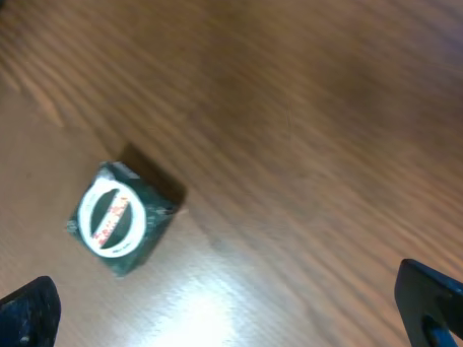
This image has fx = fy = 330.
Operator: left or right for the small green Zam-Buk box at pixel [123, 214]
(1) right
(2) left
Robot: 2
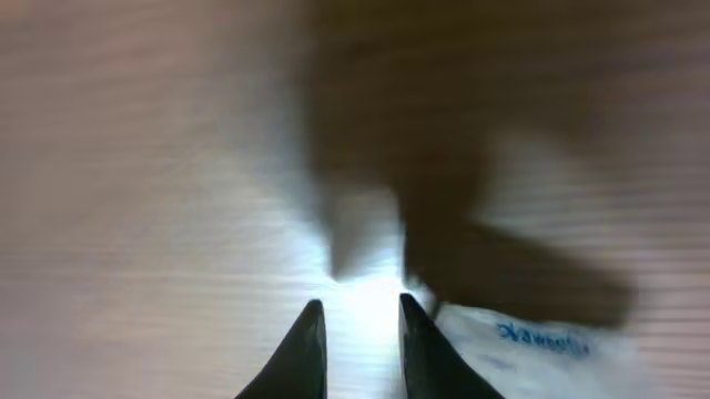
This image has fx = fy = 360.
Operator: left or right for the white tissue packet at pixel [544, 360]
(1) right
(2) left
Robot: 1
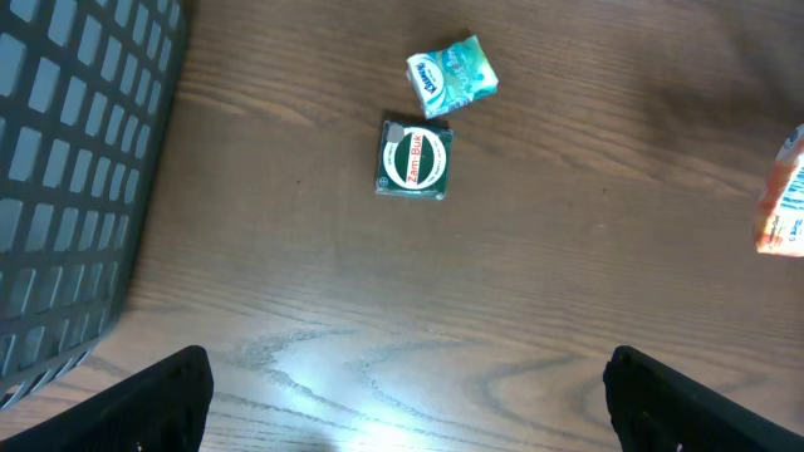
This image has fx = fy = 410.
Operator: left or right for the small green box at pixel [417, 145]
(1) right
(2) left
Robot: 1
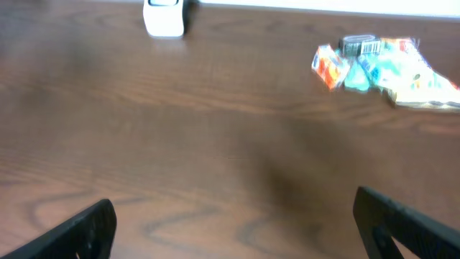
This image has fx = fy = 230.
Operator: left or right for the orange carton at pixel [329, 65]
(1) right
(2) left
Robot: 1
